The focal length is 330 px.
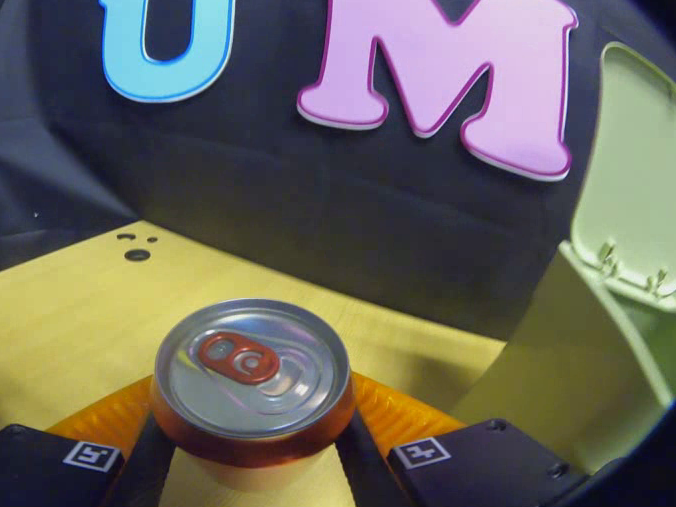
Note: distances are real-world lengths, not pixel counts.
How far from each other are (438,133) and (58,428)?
0.432 m

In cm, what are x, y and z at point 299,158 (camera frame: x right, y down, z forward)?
(-5.0, -15.2, 43.6)

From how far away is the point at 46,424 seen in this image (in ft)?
0.616

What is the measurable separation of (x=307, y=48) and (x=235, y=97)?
137 millimetres

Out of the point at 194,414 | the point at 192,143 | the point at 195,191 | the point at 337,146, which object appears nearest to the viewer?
the point at 194,414

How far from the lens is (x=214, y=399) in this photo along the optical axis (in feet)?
0.232

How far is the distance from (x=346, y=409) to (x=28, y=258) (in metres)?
1.043

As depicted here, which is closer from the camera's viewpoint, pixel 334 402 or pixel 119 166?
pixel 334 402

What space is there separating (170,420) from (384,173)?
1.306 ft

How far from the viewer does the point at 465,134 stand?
347mm

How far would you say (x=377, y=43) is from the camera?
311 millimetres

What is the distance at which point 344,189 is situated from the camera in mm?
447

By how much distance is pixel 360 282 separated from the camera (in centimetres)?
56.3

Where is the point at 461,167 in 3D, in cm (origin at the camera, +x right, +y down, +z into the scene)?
(16.2, -11.6, 37.4)

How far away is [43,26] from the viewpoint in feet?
1.004

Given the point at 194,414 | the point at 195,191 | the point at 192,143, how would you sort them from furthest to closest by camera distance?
the point at 195,191 > the point at 192,143 > the point at 194,414

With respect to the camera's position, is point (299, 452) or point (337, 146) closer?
point (299, 452)

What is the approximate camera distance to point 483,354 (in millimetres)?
513

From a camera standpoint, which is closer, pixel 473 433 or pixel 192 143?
pixel 473 433

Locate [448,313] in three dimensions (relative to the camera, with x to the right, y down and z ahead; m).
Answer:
(0.200, 0.118, 0.540)

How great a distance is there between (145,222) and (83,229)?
20.1 centimetres

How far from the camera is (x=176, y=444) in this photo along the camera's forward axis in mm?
74

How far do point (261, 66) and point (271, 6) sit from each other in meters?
0.106
